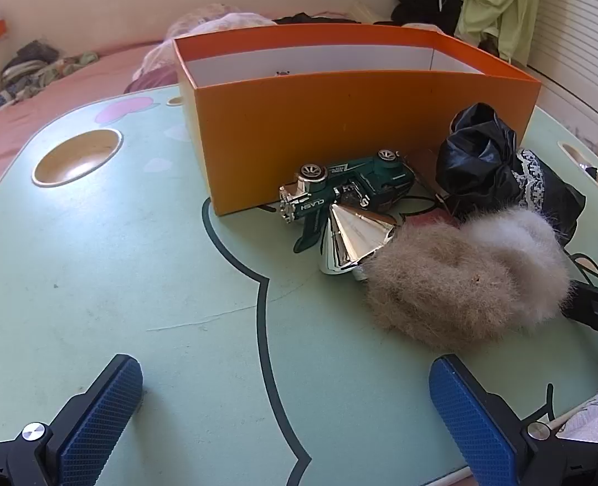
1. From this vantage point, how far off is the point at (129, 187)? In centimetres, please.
Around 18.5 cm.
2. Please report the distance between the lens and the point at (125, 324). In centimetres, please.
Depth: 12.2 cm.
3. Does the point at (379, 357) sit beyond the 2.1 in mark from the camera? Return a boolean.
True
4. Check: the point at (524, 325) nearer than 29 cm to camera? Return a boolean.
True
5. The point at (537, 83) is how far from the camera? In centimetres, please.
Estimated at 18.1 cm.
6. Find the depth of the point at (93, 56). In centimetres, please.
It's 98.2 cm away.
